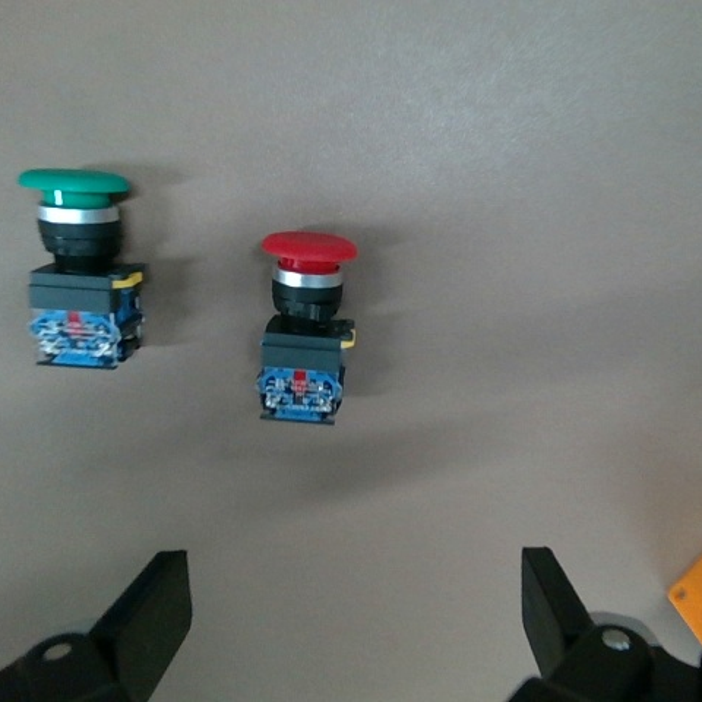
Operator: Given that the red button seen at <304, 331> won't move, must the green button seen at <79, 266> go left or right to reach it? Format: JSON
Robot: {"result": "right"}
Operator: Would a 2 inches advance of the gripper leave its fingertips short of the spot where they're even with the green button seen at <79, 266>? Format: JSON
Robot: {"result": true}
